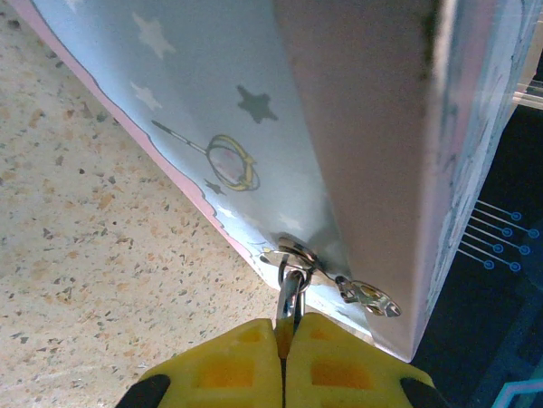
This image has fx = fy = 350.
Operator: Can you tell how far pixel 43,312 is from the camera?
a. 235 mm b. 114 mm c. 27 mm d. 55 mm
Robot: b.
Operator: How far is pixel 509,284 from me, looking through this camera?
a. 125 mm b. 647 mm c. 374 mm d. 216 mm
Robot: b.
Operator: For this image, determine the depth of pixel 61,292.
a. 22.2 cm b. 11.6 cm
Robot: b.
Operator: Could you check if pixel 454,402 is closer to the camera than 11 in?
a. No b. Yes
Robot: a.
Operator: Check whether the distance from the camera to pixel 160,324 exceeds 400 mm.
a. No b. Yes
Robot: a.
